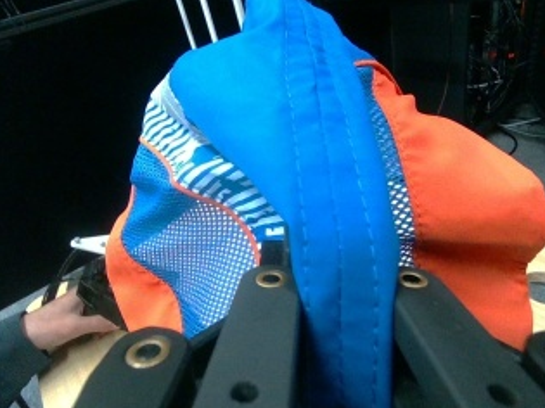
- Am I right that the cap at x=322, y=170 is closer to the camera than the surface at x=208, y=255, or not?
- yes
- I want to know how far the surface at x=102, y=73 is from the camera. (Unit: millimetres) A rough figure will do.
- roughly 1183 millimetres
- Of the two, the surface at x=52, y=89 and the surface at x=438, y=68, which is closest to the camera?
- the surface at x=52, y=89
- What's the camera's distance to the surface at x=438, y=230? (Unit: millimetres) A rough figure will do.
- roughly 100 millimetres
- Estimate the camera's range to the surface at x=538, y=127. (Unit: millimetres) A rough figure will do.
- roughly 1851 millimetres
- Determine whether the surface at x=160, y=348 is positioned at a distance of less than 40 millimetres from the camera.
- no
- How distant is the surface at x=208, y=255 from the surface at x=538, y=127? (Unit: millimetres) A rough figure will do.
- roughly 2236 millimetres
